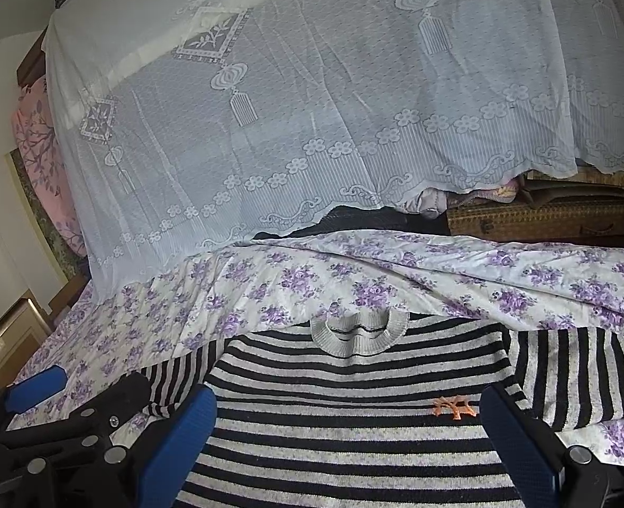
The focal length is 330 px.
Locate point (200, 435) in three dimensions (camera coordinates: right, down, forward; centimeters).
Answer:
(-4.0, 6.0, 9.4)

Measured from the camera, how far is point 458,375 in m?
0.34

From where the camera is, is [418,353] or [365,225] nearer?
[418,353]

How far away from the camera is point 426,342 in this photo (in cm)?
40.1

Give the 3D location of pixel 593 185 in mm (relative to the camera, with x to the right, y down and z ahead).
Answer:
(594, -175, 495)

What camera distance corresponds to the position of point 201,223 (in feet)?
2.92

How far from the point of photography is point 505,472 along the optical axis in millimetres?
212

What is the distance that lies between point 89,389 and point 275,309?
1.478 feet

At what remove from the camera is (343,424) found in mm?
309

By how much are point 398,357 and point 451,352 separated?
0.232 ft

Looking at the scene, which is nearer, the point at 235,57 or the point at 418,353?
the point at 418,353

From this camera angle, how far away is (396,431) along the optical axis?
11.17 inches

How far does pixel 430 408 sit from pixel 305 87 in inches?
25.78

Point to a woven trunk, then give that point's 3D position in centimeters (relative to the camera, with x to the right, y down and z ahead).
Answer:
(559, 215), at (52.1, -10.1, 54.5)

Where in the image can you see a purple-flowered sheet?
[506,273]

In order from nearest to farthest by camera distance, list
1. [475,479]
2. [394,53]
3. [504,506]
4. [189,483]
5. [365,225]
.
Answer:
[504,506] → [475,479] → [189,483] → [394,53] → [365,225]

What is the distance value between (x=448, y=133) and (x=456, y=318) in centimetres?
38.1

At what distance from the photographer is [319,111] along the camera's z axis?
67.4 cm

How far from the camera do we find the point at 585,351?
27.3 cm
